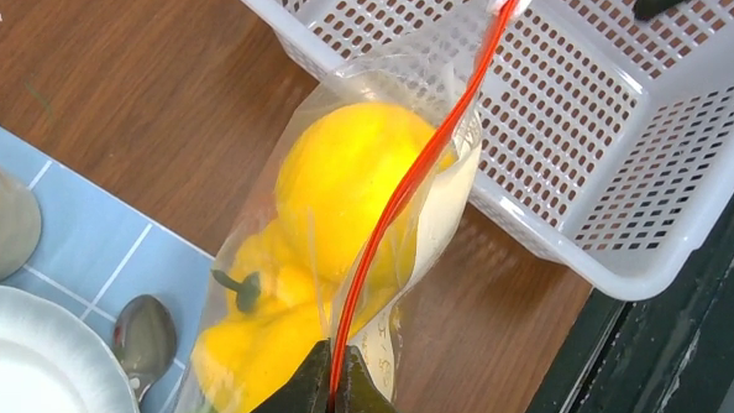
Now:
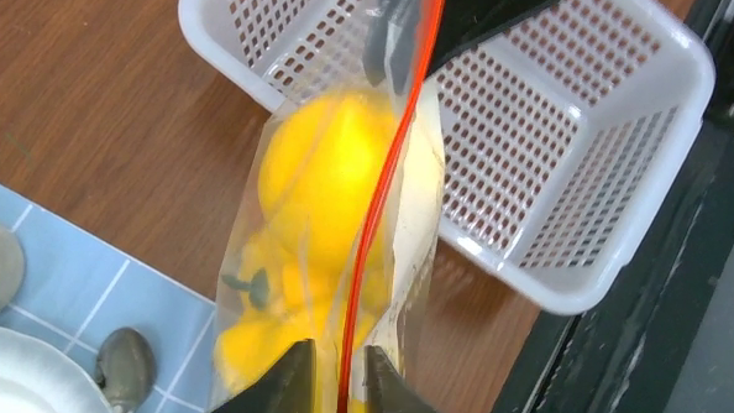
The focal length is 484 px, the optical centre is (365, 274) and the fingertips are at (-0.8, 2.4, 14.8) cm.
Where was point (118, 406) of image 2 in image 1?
[135, 379]
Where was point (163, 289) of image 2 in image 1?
[187, 257]
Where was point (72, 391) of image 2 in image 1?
[87, 360]
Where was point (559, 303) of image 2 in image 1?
[621, 287]
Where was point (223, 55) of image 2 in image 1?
[265, 0]
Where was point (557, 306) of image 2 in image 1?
[619, 290]
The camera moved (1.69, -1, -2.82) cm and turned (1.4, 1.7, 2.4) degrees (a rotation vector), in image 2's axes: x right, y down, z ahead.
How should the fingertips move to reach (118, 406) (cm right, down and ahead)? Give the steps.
Match in image 1: (135, 379)
Lens distortion: small
Corrected for the turn = (135, 379) rotated by (-1.4, -1.7, -2.4) degrees = (121, 403)
Shift in x = 121 - 118 = 3 px, too small to triangulate
Estimated depth: about 34.1 cm
Right of the camera: about -17.6 cm
Down from the camera: about 9.4 cm
From the fingertips = (right, down, depth) - fingertips = (-17.6, 9.4, 34.1) - (-0.8, 2.4, 14.8) = (-16.8, 7.0, 19.3) cm
Between the fingers? no
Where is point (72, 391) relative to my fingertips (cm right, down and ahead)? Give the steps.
Match in image 1: (87, 360)
Lens distortion: small
Corrected for the turn = (87, 360) rotated by (-1.4, -1.7, -2.4) degrees = (70, 386)
Shift in y = 386 - 391 = -5 px, too small to triangulate
Estimated depth: about 31.4 cm
Right of the camera: about -19.3 cm
Down from the camera: about 7.7 cm
From the fingertips = (right, down, depth) - fingertips = (-19.3, 7.7, 31.4) - (-0.8, 2.4, 14.8) = (-18.5, 5.3, 16.6) cm
Between the fingers? no
